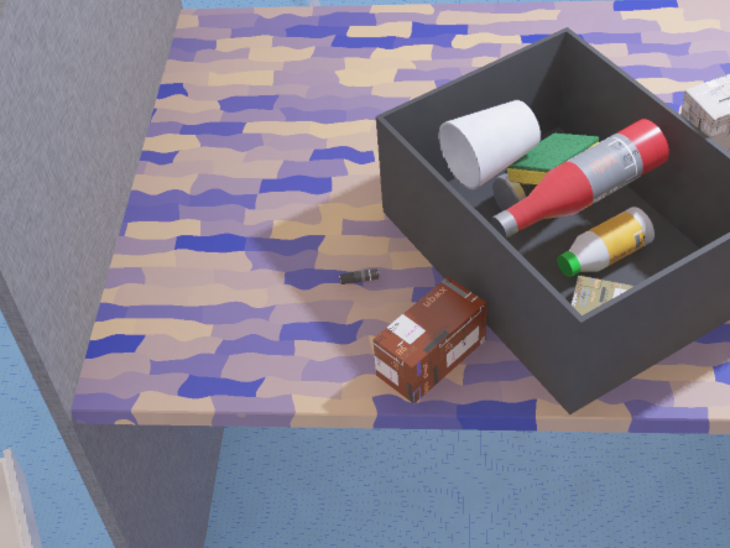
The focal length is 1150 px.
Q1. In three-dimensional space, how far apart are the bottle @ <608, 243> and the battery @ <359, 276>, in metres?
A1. I get 0.31 metres.

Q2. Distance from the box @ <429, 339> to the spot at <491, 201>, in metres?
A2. They're about 0.31 metres apart.

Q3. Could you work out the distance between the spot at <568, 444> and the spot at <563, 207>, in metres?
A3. Just about 0.91 metres.

